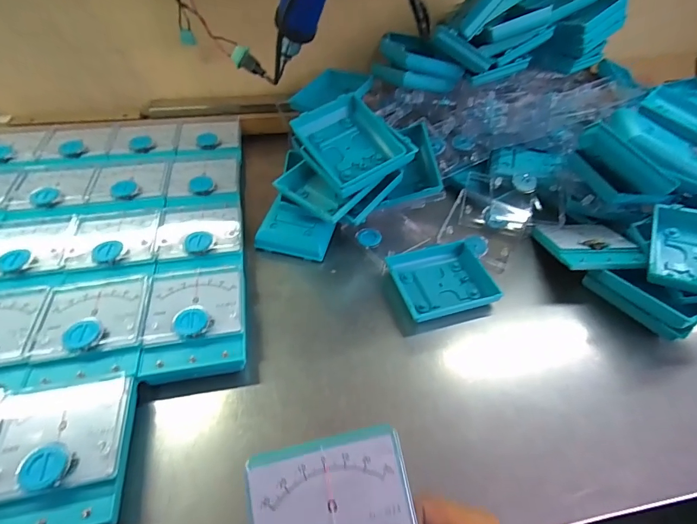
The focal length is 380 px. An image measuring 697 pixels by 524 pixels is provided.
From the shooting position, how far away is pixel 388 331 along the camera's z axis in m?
0.431

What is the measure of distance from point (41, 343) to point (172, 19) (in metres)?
0.513

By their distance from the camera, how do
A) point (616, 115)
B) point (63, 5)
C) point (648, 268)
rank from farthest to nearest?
point (63, 5) > point (616, 115) > point (648, 268)

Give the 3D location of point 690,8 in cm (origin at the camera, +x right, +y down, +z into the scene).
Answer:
(69.7, -51.6, 77.5)

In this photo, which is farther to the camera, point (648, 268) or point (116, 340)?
point (648, 268)

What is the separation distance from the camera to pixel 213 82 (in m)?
0.657

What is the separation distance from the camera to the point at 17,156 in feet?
1.865

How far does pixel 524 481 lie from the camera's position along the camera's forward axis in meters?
0.338

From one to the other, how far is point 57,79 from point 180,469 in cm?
63.7

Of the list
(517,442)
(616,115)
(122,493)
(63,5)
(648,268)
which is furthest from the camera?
(63,5)

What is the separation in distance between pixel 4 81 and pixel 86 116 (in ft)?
0.396

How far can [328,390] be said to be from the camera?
0.381 m

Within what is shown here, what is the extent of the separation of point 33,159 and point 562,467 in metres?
0.773

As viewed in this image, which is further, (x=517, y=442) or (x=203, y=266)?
(x=203, y=266)

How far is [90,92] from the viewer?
0.624 meters

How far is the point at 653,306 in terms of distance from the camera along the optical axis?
40.6cm

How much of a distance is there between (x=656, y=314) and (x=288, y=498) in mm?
421

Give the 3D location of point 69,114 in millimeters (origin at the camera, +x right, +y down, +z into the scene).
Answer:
(-464, -245, 631)

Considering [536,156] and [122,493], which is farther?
[536,156]

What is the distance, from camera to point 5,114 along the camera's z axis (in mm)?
623

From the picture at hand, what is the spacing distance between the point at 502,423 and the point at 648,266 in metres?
0.241

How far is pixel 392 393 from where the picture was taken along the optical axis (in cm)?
37.6

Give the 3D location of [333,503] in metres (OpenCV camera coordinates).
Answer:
(-0.010, 0.150, 0.237)
